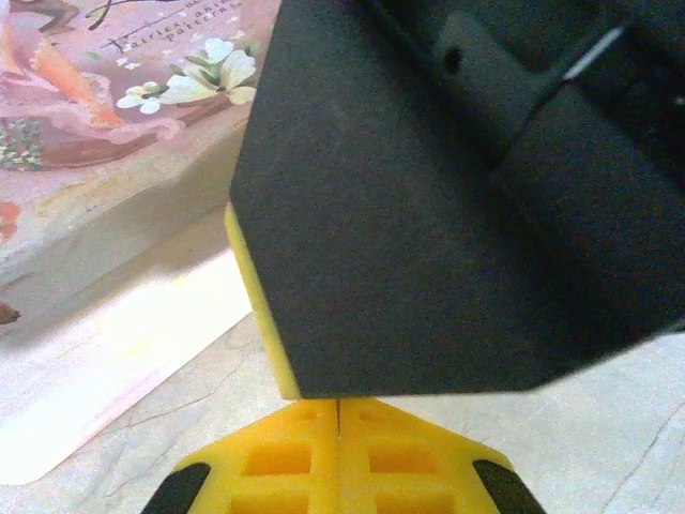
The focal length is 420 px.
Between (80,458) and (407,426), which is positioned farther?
(80,458)

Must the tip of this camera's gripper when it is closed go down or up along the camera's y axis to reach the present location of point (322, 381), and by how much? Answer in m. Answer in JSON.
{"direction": "up", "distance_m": 0.020}

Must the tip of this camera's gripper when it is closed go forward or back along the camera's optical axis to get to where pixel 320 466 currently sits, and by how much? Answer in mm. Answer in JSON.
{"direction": "back", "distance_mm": 30}

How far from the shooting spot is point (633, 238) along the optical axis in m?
0.032

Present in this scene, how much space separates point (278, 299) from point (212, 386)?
10.8 centimetres

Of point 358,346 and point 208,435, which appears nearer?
point 358,346

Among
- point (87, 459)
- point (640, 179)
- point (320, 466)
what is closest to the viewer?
point (640, 179)

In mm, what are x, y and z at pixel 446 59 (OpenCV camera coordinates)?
(12, -21, 44)

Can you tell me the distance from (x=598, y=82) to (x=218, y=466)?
0.067 m

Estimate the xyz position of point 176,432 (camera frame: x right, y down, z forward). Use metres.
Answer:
(-0.055, 0.060, 0.144)

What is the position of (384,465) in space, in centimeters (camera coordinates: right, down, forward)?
(0.8, 3.5, 7.1)

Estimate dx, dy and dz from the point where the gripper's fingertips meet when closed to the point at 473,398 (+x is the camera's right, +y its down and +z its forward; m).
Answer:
(0.048, 0.014, 0.055)

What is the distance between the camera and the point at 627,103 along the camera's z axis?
0.034m

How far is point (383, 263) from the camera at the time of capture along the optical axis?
0.044 metres

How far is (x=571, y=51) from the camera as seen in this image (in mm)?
35

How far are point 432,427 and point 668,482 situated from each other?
0.114 m

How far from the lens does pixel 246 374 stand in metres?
0.154

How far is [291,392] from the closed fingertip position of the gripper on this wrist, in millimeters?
40

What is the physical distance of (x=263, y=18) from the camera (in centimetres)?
12.7

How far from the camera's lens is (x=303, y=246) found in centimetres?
5.5

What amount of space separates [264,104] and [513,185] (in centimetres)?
3.8

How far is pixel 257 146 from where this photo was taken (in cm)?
6.3

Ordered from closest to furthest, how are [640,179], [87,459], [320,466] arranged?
[640,179], [320,466], [87,459]

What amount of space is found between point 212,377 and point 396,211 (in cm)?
13.1

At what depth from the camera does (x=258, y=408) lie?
148mm

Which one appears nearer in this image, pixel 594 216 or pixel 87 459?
pixel 594 216
